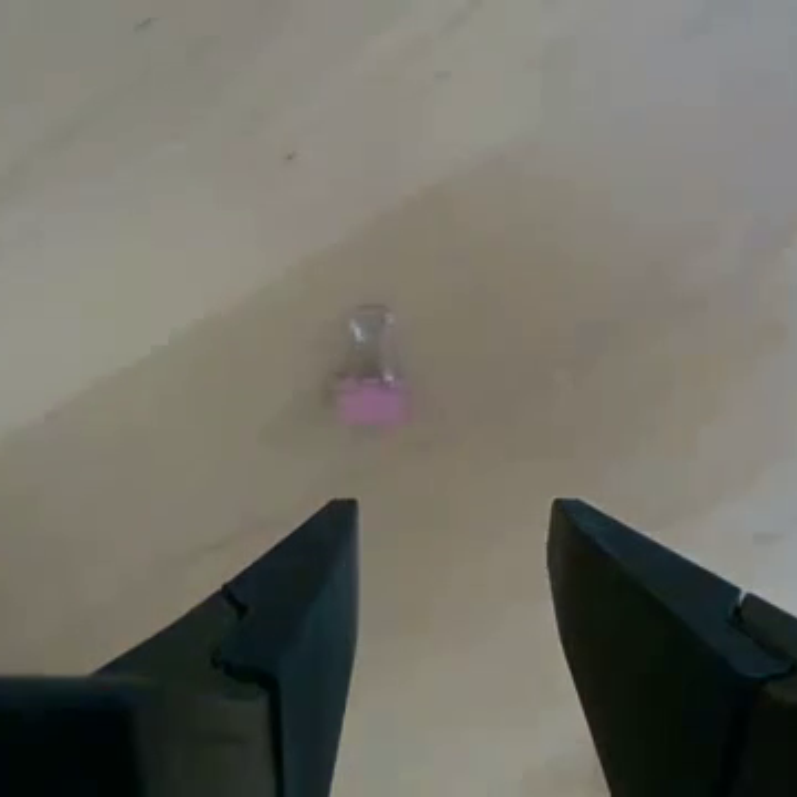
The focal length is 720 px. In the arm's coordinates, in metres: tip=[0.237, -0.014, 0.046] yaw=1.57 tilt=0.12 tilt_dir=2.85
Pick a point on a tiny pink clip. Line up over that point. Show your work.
Tiny pink clip: pixel (373, 388)
Spot straight below the gripper: (403, 423)
Gap right in the picture ≈ -0.007 m
Gap up in the picture ≈ 0.009 m
Picture right, in the arm's axes = (cos(yaw), sin(yaw)) = (cos(1.57), sin(1.57)) = (0.001, 1.000)
Picture up, in the arm's axes = (-sin(yaw), cos(yaw)) = (-1.000, 0.001)
Move = gap right × picture right + gap up × picture up = -0.007 × (0.001, 1.000) + 0.009 × (-1.000, 0.001) = (-0.009, -0.007) m
Target = tip + move = (0.237, -0.014) + (-0.009, -0.007) = (0.228, -0.021) m
Length of the move = √((-0.009)² + (-0.007)²) = 0.011 m
Already lined up (within 0.02 m)? 0.011 < 0.02, so yes
